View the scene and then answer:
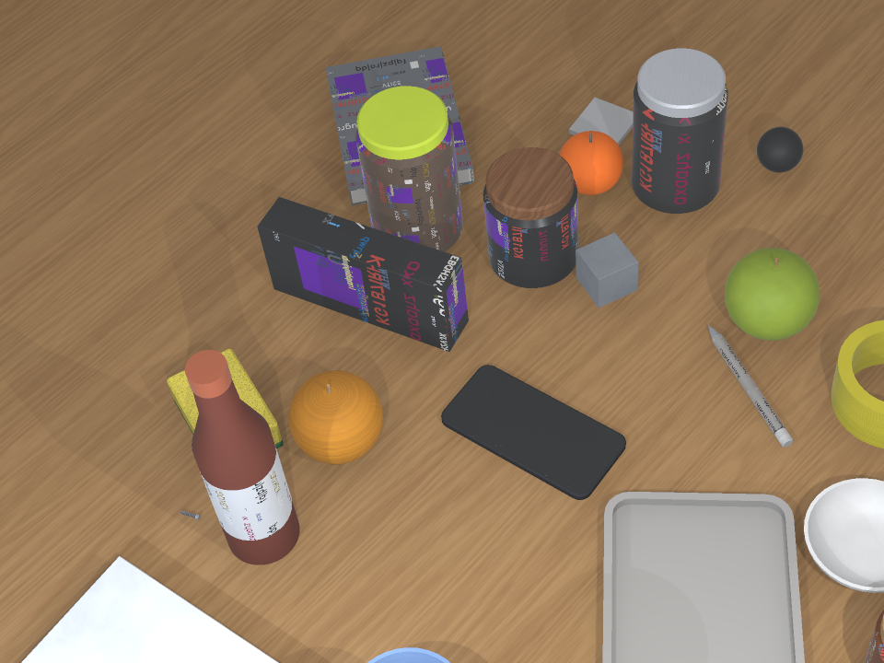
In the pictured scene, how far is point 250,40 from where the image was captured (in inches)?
63.97

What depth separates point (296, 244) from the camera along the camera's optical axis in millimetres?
1334

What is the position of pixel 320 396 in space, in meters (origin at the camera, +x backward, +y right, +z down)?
(-1.245, -0.098, 0.053)

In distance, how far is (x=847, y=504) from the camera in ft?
3.98

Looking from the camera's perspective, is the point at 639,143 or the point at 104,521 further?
the point at 639,143

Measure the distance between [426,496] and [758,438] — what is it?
27.9cm

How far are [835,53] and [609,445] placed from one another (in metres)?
0.53

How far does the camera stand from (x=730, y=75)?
60.33 inches

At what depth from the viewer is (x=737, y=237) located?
1.40 meters

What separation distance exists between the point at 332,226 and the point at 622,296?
26.6 cm

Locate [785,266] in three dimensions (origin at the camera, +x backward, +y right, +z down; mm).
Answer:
(-1285, 289, -55)

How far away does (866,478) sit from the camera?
3.964 ft

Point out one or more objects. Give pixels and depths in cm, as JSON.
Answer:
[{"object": "ball", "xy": [780, 149], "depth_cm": 141.6}]

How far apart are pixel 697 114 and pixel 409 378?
0.34m

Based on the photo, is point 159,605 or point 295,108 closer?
point 159,605

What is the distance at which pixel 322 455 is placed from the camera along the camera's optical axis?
1.25 meters

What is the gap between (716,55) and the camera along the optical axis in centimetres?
155.2

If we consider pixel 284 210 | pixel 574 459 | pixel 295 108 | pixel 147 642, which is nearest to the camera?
pixel 147 642
